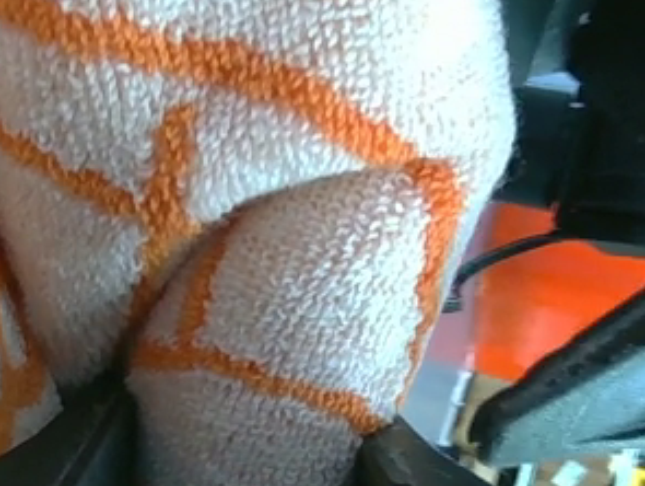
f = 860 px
**how far point (86, 217) from point (549, 22)
(in m)**
The distance is about 0.128 metres.

**What's the z-distance of point (86, 217) from the camera? (in m)**
It's 0.104 metres away.

**depth from camera for point (57, 82)
(in m)**
Around 0.094 metres.

**Kindly provide the distance between point (348, 314) and point (176, 141). (in m)**
About 0.029 metres apart.

**Identify the one closer to the camera: point (176, 141) or point (549, 22).**
Should be point (176, 141).

**In this picture, how far from the camera is point (245, 449)? (in m)**
Around 0.109 metres.

**Compute the depth difference, point (591, 272) minus point (348, 314). (in m)**
I'd say 0.615 metres.

